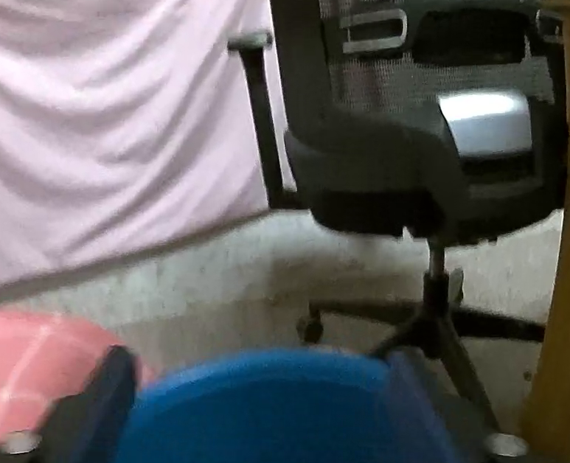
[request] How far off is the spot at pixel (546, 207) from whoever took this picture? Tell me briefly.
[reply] The spot at pixel (546, 207) sits about 17.7 inches away.
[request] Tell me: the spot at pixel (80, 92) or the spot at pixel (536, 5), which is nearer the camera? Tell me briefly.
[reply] Closer: the spot at pixel (536, 5)
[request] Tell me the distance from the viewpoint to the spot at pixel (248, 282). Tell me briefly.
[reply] It's 47.6 inches away.
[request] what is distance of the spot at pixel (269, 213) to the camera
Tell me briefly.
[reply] That's 45.6 inches.
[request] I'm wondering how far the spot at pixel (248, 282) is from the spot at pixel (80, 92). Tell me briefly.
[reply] Estimated: 25.6 inches.
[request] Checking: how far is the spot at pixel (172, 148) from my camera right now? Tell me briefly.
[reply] Approximately 40.5 inches.
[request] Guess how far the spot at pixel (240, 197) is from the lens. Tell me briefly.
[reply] About 43.5 inches.
